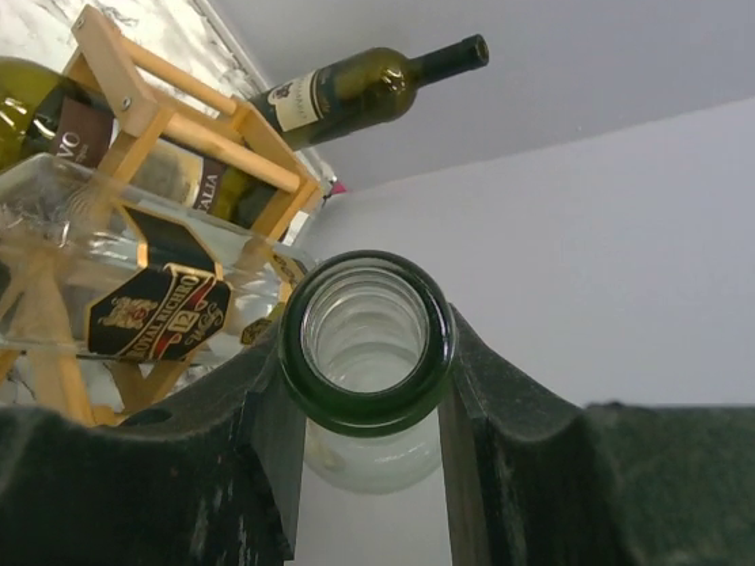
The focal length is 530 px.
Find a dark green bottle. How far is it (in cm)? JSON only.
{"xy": [367, 90], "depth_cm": 51.7}
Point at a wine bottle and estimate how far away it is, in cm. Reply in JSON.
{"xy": [23, 110], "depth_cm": 26.3}
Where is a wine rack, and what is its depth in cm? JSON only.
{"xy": [114, 50], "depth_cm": 27.8}
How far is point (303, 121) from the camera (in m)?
0.554
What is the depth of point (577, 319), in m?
0.450
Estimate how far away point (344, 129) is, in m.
0.551
